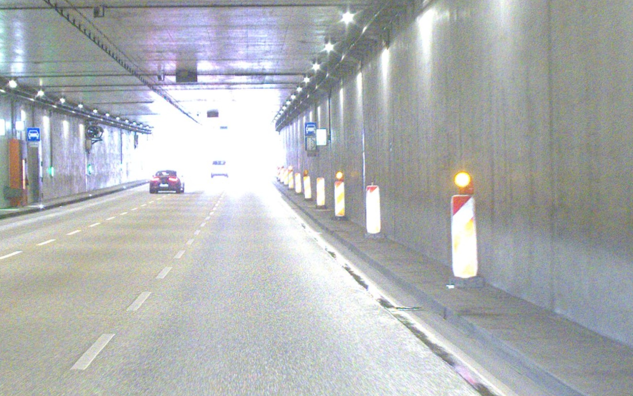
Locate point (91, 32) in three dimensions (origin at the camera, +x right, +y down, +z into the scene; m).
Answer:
(-5.77, -4.21, 42.63)

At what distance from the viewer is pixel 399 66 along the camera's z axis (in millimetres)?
36923

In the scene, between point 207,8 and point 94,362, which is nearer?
point 94,362

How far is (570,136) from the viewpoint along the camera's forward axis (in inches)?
659

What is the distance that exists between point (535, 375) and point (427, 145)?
18.0 metres

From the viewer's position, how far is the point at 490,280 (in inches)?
829

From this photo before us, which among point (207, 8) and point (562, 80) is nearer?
point (562, 80)

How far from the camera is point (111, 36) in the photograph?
44012mm

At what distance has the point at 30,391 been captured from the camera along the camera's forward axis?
11810 millimetres

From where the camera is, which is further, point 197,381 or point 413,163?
point 413,163

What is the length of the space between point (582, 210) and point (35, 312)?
626 cm

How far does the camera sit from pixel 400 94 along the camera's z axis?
1451 inches

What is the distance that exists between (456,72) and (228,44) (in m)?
21.6

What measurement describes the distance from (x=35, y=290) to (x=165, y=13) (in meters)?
16.8

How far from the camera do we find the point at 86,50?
160 ft

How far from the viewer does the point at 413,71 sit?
33815mm

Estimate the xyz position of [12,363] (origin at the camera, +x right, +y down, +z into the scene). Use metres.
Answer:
(-2.47, 1.33, 13.46)

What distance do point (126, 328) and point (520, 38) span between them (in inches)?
241

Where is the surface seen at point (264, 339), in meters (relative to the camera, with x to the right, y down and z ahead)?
(-0.49, 1.32, 15.63)

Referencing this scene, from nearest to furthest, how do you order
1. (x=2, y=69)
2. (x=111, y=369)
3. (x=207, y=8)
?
(x=111, y=369)
(x=207, y=8)
(x=2, y=69)

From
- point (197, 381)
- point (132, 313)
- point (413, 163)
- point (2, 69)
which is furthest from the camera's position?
point (2, 69)

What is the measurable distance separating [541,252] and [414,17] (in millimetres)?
15303

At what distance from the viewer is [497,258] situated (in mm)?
21693
